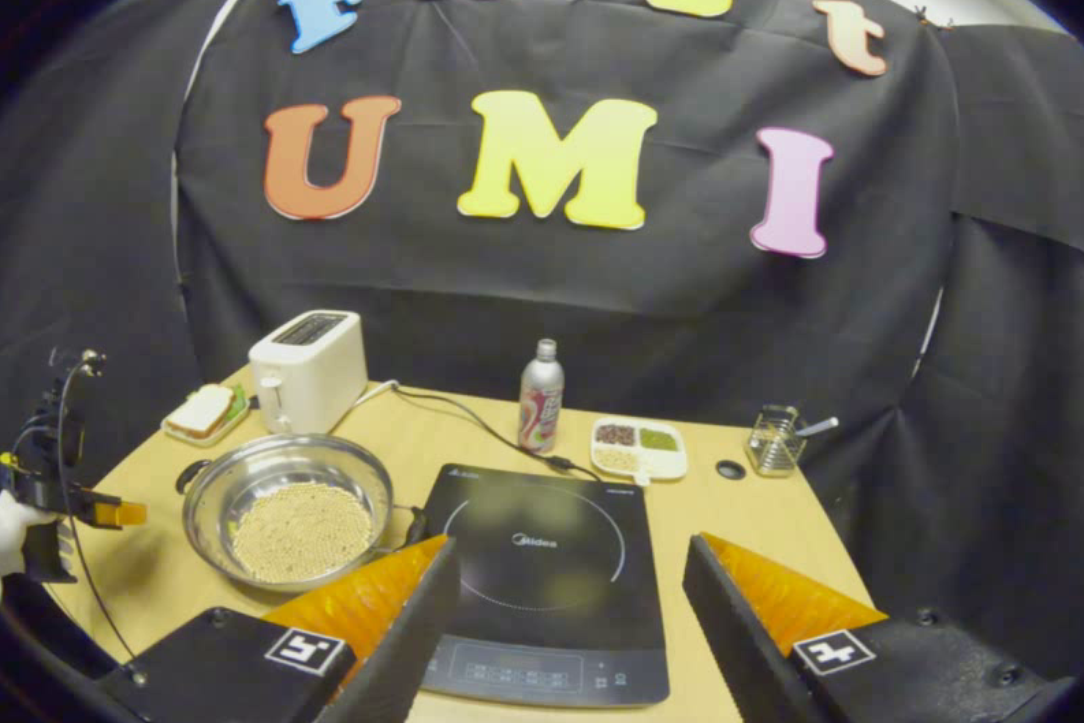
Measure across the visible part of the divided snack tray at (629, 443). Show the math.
True size ≈ 16.3 cm
Opposite edges: (589, 446), (686, 457)
Size in pixels = sqrt((686 - 589)^2 + (457 - 446)^2) = 98 px
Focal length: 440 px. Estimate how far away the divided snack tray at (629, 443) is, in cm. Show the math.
Depth = focal length * true size / size in pixels = 440 * 16.3 / 98 = 73.2 cm
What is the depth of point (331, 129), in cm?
69.2
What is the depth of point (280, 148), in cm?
69.5
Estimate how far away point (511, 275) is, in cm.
86.1
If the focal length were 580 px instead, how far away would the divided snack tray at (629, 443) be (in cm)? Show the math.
Depth = focal length * true size / size in pixels = 580 * 16.3 / 98 = 96.5 cm
